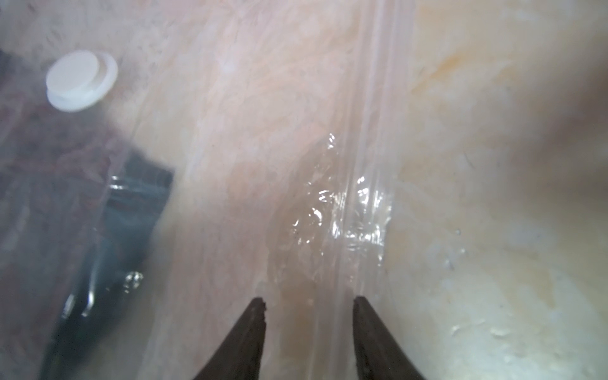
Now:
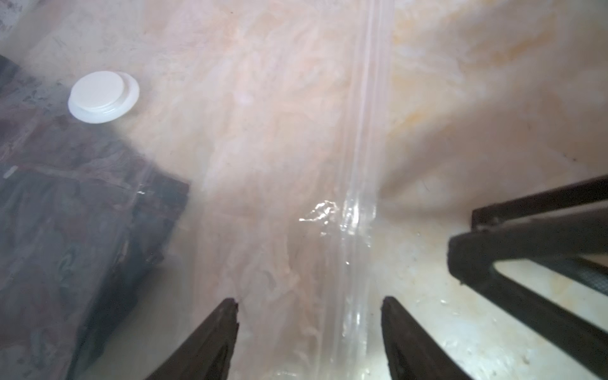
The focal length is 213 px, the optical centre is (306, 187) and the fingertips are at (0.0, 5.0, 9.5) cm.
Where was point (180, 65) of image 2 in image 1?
[163, 35]
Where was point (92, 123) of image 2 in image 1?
[70, 110]
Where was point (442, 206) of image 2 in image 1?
[496, 190]
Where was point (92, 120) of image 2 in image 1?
[68, 107]
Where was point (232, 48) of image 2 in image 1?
[217, 9]
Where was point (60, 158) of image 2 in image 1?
[40, 152]
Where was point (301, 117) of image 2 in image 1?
[296, 82]
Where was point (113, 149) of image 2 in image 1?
[91, 137]
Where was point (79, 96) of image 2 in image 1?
[54, 81]
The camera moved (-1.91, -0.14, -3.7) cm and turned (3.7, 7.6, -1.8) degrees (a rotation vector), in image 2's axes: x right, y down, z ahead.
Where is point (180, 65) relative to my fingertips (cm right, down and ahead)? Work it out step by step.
In image 1: (163, 35)
Lens distortion: small
Corrected for the turn = (163, 35) rotated by (-3.7, -7.6, 1.8) degrees = (131, 36)
Disparity in x = 131 − 180 = -49 px
Pixels from centre = 131 − 306 = -175 px
Depth = (focal length × move right − pixels from centre × move ahead) ÷ disparity = (213 × (-1.91) − (-175) × (-3.7)) ÷ (-49) = (-406.83 − 647.5) ÷ (-49) = -1054.33 ÷ (-49) = 21.5 cm
Right of the camera ≈ -12.7 cm
Down from the camera ≈ -11.6 cm
Offset = (right, down, depth) − fingertips = (-12.7, -11.6, 21.5) − (0.0, 5.0, 9.5) = (-12.7, -16.6, 12.0) cm
If I closed now, would that point be between the fingertips? no
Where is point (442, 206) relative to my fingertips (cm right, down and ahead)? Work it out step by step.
In image 1: (496, 190)
Lens distortion: small
Corrected for the turn = (496, 190) rotated by (-3.7, -7.6, 1.8) degrees = (451, 208)
Disparity in x = 451 − 442 = 9 px, too small to triangulate
Estimated depth ≈ 14.5 cm
Right of the camera = (x − centre x) × depth ÷ focal length = (442 − 306) × 14.5 ÷ 213 = 9.3 cm
Down from the camera = (y − centre y) × depth ÷ focal length = (206 − 187) × 14.5 ÷ 213 = 1.3 cm
Offset = (right, down, depth) − fingertips = (9.3, 1.3, 14.5) − (0.0, 5.0, 9.5) = (9.3, -3.7, 5.0) cm
If I closed now, would that point be between the fingertips? no
